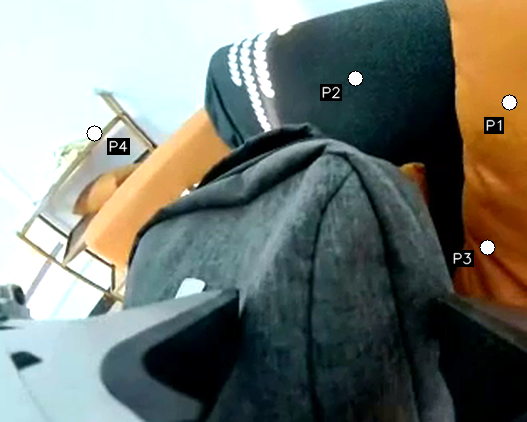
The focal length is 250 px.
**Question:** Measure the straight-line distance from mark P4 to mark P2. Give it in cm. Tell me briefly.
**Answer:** Approximately 119.1 centimetres.

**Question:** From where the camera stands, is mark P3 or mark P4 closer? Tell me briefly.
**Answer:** mark P3

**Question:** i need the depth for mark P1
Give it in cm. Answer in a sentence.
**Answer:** I'd estimate 8.5 centimetres.

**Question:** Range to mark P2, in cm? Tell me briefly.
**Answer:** 26.8 centimetres.

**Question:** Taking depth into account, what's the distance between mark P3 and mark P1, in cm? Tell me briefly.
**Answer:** About 10.8 centimetres apart.

